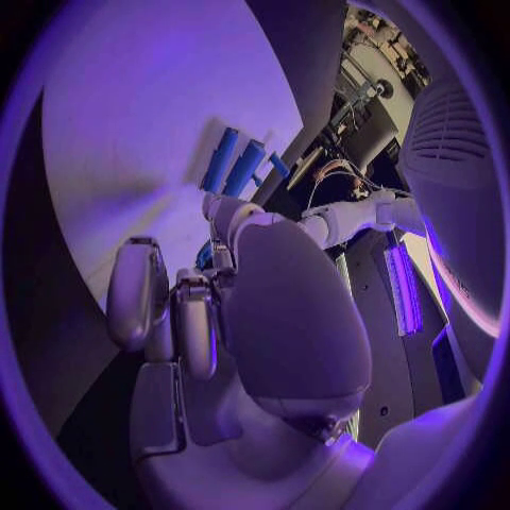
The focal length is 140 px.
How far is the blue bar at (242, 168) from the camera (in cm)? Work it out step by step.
Real span ≈ 2.1 cm
Edges: (234, 164), (251, 174)
Apparent span = √((251 - 234)² + (174 - 164)²) = 20 px
Distance = focal length × real span / apparent span = 140 × 2.1 / 20 = 14.7 cm
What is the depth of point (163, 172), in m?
0.092
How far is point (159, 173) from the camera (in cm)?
9.0
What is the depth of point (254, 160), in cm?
14.0
